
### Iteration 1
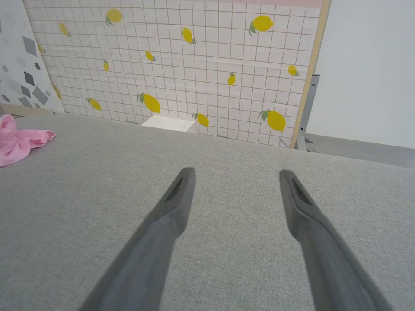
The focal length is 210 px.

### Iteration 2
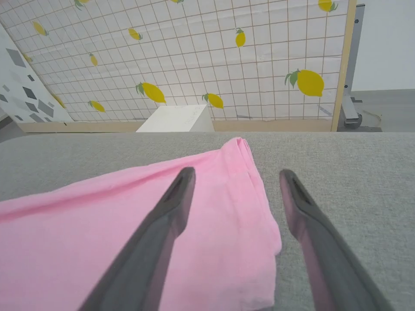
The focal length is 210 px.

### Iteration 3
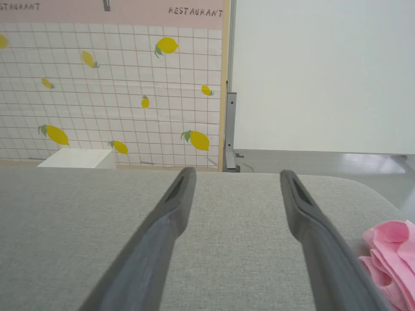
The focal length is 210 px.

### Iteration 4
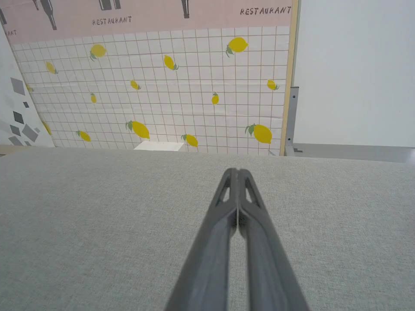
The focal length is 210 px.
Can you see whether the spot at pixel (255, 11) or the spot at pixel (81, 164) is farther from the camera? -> The spot at pixel (255, 11).
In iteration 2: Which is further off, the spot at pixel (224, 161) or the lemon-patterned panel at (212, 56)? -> The lemon-patterned panel at (212, 56).
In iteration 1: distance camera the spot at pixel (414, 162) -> About 93.4 cm.
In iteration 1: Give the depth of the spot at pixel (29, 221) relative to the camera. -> About 27.7 cm.
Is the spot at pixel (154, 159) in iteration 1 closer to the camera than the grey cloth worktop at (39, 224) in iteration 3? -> No.
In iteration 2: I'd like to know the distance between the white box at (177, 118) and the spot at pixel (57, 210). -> About 61.8 cm.
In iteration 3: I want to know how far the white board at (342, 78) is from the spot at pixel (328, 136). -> About 29.1 cm.
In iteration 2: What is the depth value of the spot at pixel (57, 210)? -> About 20.6 cm.
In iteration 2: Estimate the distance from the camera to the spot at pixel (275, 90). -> About 69.5 cm.
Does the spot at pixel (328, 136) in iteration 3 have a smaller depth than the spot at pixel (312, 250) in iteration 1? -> No.
